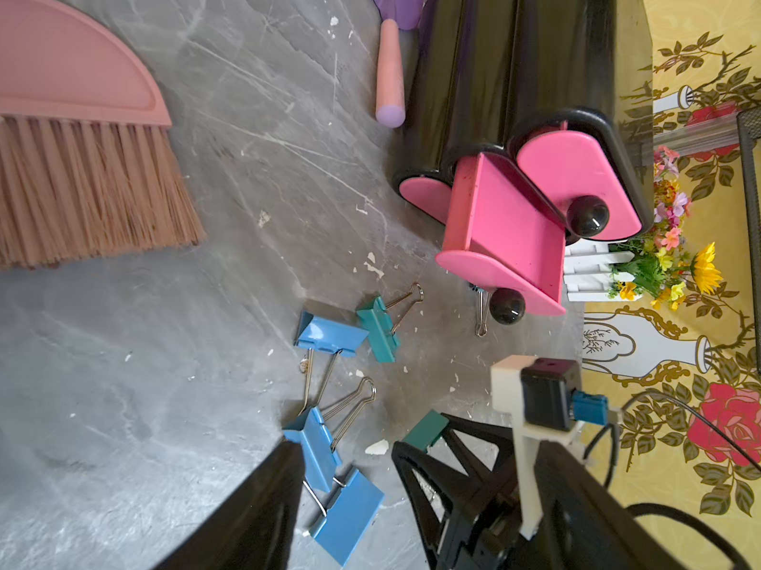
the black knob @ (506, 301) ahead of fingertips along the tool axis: 169 mm
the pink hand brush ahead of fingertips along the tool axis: 237 mm
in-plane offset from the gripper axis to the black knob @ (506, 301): right by 77 mm, then down by 50 mm
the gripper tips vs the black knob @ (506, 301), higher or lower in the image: lower
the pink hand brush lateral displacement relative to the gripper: left by 21 mm
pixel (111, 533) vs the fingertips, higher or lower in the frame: lower
